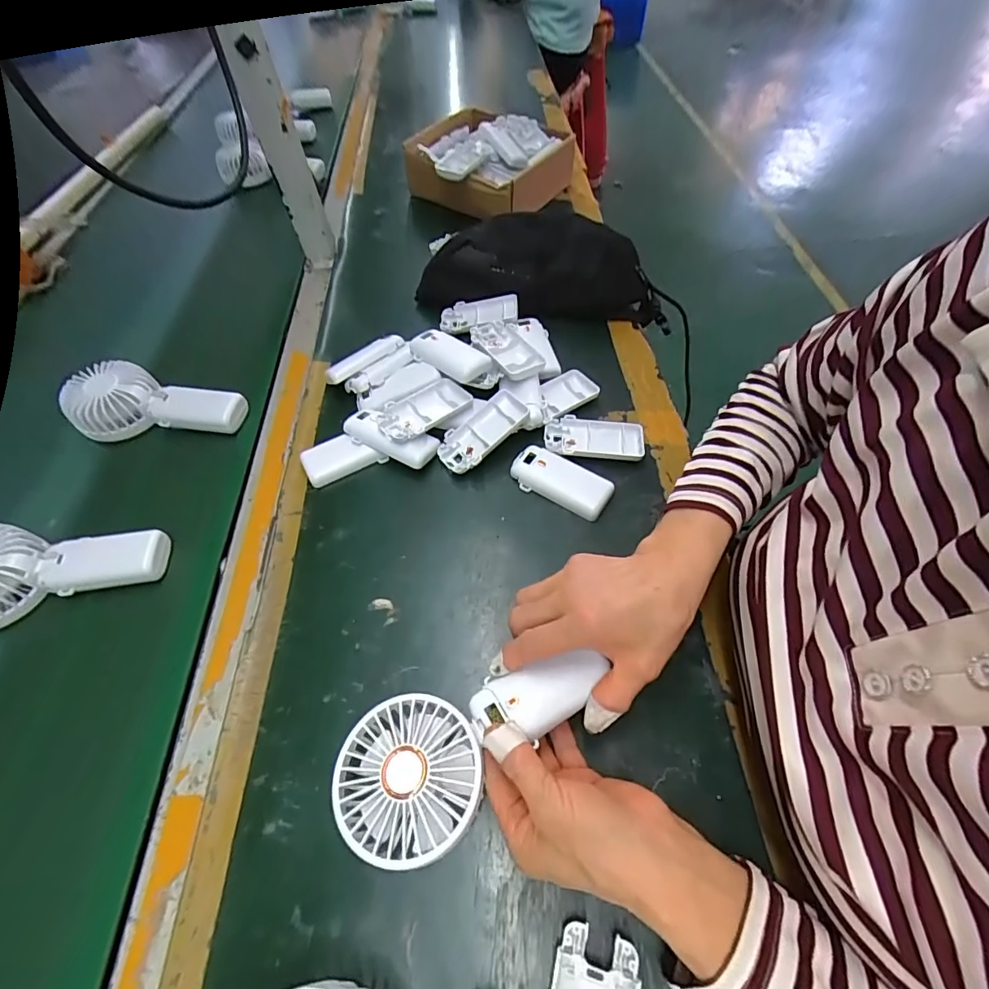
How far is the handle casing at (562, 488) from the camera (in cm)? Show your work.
Edge pixels: (513, 460), (606, 504)
True size ≈ 9.6 cm
Apparent size = √((606 − 513)² + (504 − 460)²) = 103 px
Focal length ≈ 470 px
Depth = focal length × true size / apparent size = 470 × 9.6 / 103 = 43.8 cm
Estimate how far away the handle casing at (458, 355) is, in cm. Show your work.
Edge pixels: (412, 338), (496, 380)
True size ≈ 10.0 cm
Apparent size = √((496 − 412)² + (380 − 338)²) = 94 px
Depth = focal length × true size / apparent size = 470 × 10.0 / 94 = 50.0 cm
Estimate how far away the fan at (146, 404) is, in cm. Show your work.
Edge pixels: (60, 412), (246, 399)
True size ≈ 19.5 cm
Apparent size = √((246 − 60)² + (412 − 399)²) = 186 px
Depth = focal length × true size / apparent size = 470 × 19.5 / 186 = 49.3 cm
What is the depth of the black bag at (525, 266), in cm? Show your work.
Edge pixels: (417, 287), (659, 306)
True size ≈ 29.4 cm
Apparent size = √((659 − 417)² + (306 − 287)²) = 243 px
Depth = focal length × true size / apparent size = 470 × 29.4 / 243 = 56.9 cm
